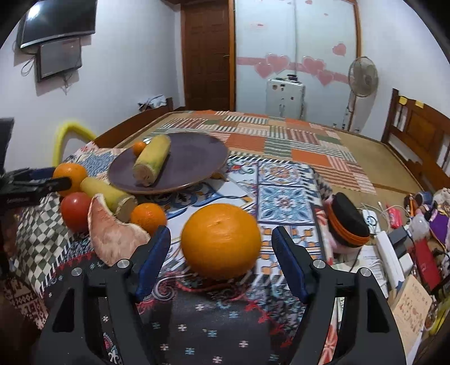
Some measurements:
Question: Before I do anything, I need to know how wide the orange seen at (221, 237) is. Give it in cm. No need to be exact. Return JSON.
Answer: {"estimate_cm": 6}

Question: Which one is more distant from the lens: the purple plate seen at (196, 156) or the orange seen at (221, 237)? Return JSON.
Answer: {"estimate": "purple plate"}

